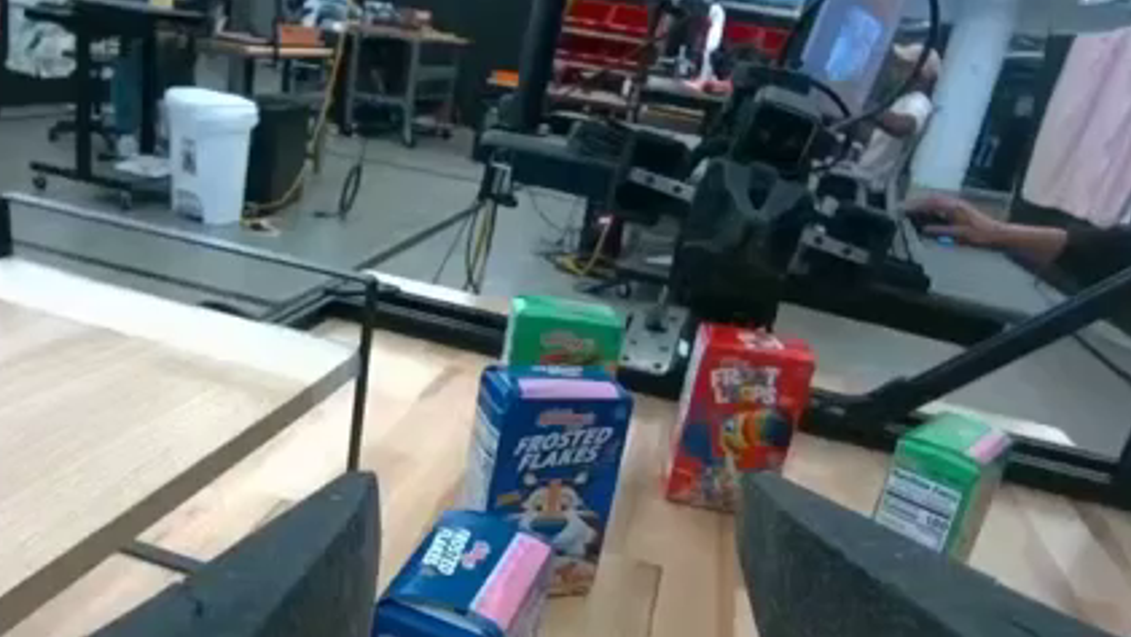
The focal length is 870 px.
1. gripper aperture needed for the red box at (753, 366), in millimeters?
About 76 millimeters, judging by the image.
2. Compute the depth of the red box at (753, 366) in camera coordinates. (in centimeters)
56.7 centimeters from the camera.
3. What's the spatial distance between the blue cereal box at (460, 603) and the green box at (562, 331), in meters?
The distance is about 0.322 meters.
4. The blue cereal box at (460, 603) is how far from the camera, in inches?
I'd estimate 10.4 inches.
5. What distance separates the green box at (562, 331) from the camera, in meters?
Maybe 0.567 meters.
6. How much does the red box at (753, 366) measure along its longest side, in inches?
Maybe 4.9 inches.
